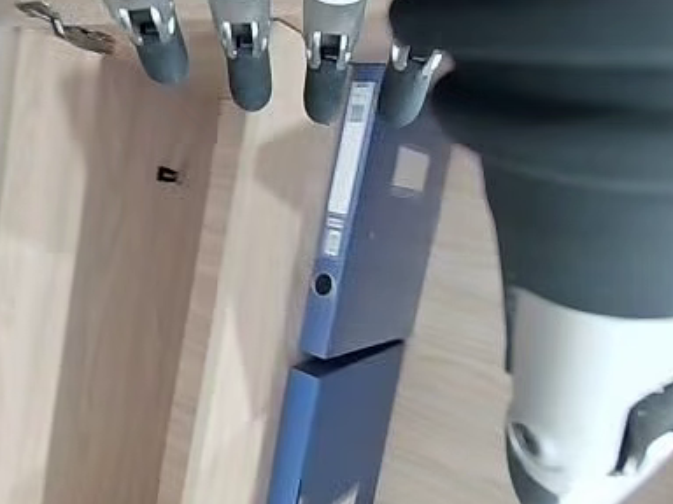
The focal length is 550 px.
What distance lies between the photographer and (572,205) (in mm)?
63

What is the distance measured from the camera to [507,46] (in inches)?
2.27

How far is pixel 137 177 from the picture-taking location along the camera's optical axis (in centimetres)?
78.8

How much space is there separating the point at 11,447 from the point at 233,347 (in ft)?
1.505

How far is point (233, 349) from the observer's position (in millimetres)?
478

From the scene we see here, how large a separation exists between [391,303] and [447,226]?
0.139 meters

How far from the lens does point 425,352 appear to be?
0.747 metres

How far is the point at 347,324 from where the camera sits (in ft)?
1.901

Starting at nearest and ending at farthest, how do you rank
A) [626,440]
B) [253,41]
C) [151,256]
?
[626,440], [253,41], [151,256]

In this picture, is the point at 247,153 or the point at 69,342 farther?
the point at 69,342

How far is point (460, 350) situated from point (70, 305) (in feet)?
1.748

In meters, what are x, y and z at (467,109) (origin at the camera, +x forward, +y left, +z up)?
(0.066, -0.015, 0.017)

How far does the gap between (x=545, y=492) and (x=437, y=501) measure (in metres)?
0.716

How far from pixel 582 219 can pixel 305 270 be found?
1.571 feet

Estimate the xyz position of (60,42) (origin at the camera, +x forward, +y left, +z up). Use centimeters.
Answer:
(65.5, 34.2, 25.9)

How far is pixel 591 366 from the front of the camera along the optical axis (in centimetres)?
7.3

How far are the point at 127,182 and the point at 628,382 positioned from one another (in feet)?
2.591

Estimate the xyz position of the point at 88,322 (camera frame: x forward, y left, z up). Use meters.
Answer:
(0.770, 0.363, -0.104)

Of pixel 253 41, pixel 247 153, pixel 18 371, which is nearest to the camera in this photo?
pixel 253 41

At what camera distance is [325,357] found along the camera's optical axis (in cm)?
55.9

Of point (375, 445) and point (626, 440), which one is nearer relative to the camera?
point (626, 440)

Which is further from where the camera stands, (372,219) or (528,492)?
(372,219)

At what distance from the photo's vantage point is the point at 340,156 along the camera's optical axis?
0.538 m
